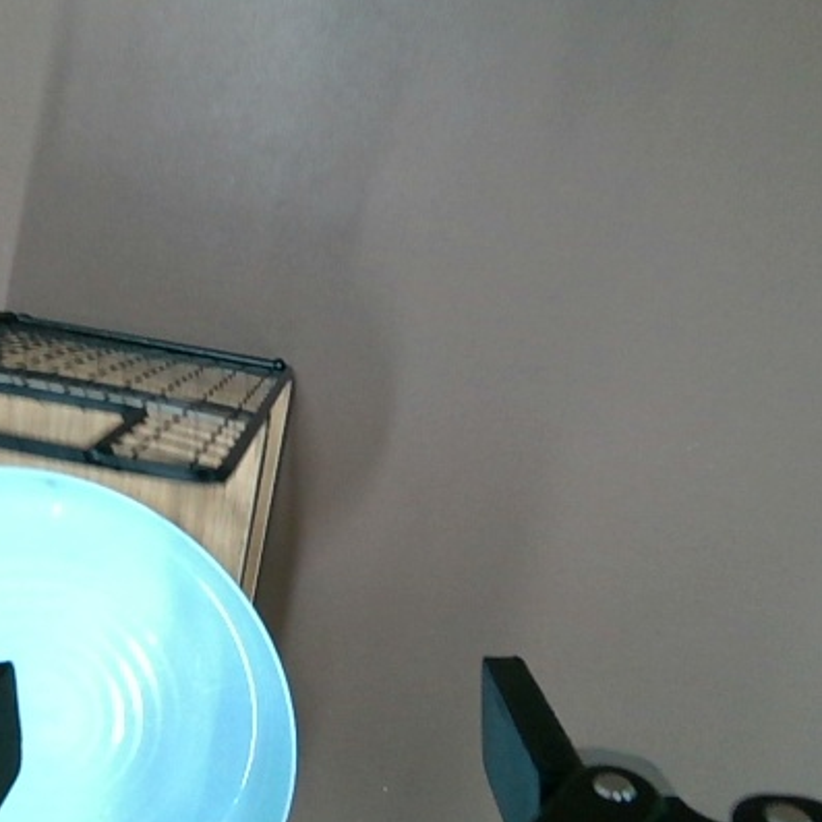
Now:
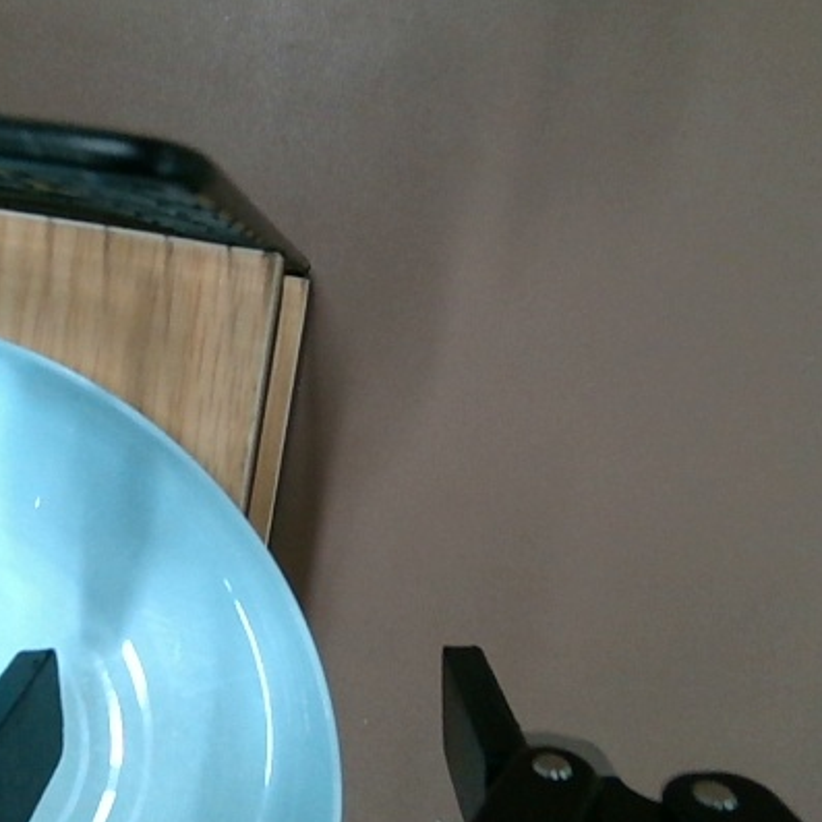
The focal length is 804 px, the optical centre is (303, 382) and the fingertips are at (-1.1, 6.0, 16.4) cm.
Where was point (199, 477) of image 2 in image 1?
[210, 563]
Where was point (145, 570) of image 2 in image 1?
[178, 615]
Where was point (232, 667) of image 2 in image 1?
[232, 677]
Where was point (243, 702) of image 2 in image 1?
[238, 698]
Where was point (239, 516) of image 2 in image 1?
[235, 587]
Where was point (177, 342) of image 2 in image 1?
[201, 480]
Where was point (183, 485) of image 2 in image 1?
[203, 574]
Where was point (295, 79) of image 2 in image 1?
[282, 227]
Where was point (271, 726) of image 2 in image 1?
[255, 713]
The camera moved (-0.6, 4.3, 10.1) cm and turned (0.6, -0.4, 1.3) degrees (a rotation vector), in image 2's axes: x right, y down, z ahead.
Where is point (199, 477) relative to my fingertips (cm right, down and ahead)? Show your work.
Match in image 1: (210, 563)
Lens distortion: small
With the camera's turn undone = (210, 563) rotated by (-0.6, 0.4, -1.3) degrees = (220, 574)
Disparity in y = 574 − 477 = 97 px
Pixels from centre = 574 − 382 = 192 px
Depth = (focal length × move down − pixels from centre × move ahead) ÷ disparity = (804 × 4.3 − 192 × 10.1) ÷ 97 = (3457.2 − 1939.2) ÷ 97 = 1518 ÷ 97 = 15.6 cm
Right of the camera = (x − centre x) × depth ÷ focal length = (199 − 303) × 15.6 ÷ 804 = -2.0 cm
Down from the camera = (y − centre y) × depth ÷ focal length = (477 − 382) × 15.6 ÷ 804 = 1.8 cm
Offset = (right, down, depth) − fingertips = (-2.0, 1.8, 15.6) − (-1.1, 6.0, 16.4) = (-0.9, -4.2, -0.8) cm
Between the fingers? no
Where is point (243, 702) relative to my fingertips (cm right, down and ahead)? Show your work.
Match in image 1: (238, 698)
Lens distortion: small, but there's too little parallax to triangulate reliably
Depth ≈ 16.6 cm
Right of the camera = (x − centre x) × depth ÷ focal length = (243 − 303) × 16.6 ÷ 804 = -1.2 cm
Down from the camera = (y − centre y) × depth ÷ focal length = (702 − 382) × 16.6 ÷ 804 = 6.6 cm
Offset = (right, down, depth) − fingertips = (-1.2, 6.6, 16.6) − (-1.1, 6.0, 16.4) = (-0.1, 0.6, 0.2) cm
Between the fingers? yes
